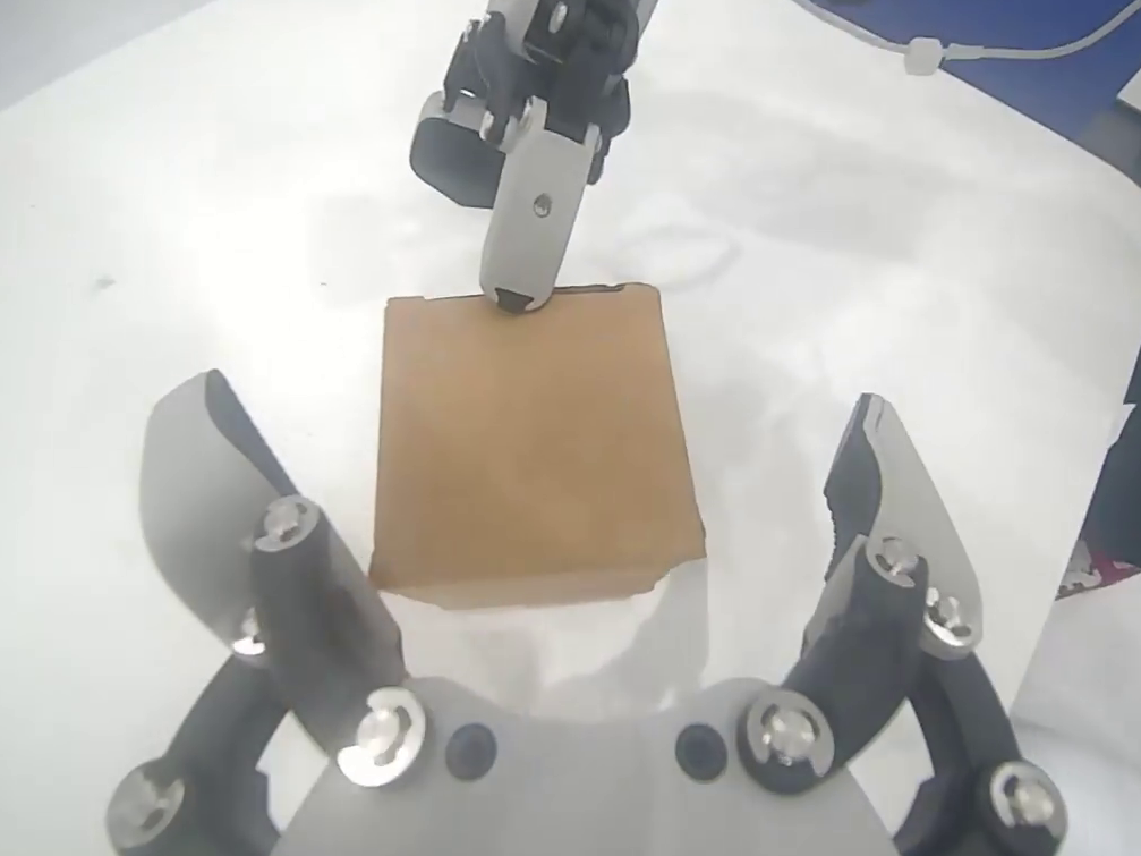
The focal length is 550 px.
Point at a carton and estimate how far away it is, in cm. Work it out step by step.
Position in the image: (529, 434)
Edge pixels: (379, 458), (684, 437)
Size in the image = sqrt((684 - 379)^2 + (458 - 437)^2) = 306 px
Real size: about 7.9 cm
Depth = focal length * real size / size in the image = 550 * 7.9 / 306 = 14.2 cm
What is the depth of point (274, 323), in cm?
24.5
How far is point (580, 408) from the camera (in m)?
0.146
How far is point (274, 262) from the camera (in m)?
0.260
